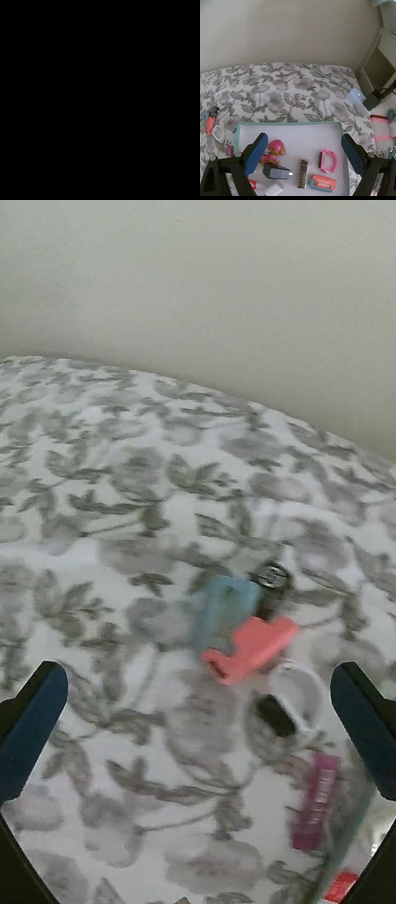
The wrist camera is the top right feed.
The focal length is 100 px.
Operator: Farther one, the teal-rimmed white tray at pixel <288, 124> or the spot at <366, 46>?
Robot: the spot at <366, 46>
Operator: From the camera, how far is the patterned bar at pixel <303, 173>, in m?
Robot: 0.190 m
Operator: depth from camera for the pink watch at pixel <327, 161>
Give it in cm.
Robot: 22.0 cm
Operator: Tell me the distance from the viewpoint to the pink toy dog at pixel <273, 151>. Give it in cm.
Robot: 20.1 cm
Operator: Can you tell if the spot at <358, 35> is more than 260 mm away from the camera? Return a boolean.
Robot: true
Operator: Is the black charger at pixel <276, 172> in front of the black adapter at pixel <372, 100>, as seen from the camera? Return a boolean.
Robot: true
